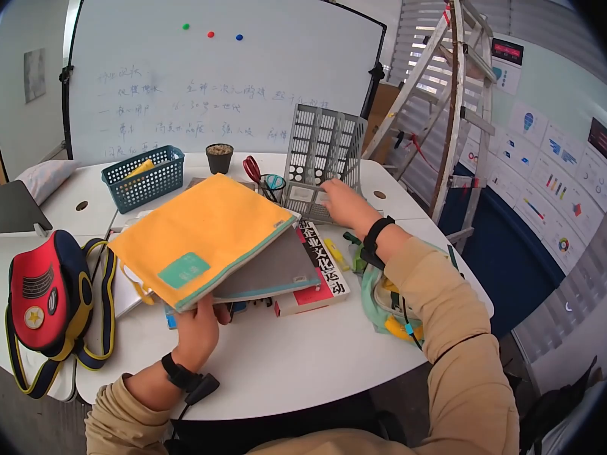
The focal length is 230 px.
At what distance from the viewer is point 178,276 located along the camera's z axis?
302mm

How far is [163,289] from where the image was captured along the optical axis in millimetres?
272

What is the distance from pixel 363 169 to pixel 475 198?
74.6 cm

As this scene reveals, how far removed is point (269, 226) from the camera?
0.457m

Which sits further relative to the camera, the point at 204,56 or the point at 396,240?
the point at 204,56

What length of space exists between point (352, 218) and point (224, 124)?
791 millimetres

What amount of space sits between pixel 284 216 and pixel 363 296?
0.880 feet

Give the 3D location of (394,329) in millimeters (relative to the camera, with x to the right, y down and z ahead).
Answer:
(201, 222, 448)

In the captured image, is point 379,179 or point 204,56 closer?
point 204,56

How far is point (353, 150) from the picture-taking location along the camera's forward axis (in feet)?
2.655

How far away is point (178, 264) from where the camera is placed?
1.051ft

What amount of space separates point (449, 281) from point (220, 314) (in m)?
0.386

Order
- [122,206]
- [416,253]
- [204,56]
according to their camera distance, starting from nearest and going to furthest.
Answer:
[416,253] → [122,206] → [204,56]

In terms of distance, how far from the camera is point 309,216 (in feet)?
2.245

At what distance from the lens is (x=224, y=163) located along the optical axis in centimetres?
84.5

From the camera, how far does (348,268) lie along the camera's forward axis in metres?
0.610

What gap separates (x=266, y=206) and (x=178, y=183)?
434mm

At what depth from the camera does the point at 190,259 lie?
1.104 ft

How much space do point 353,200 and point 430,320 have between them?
291mm

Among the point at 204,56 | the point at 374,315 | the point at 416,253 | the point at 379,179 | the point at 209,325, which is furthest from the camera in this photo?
the point at 379,179

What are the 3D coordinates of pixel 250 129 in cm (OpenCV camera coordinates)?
(-24.1, -45.8, 99.4)

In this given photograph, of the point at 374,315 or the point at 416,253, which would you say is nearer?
the point at 416,253

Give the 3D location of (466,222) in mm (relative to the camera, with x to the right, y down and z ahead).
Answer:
(1044, -23, 1215)
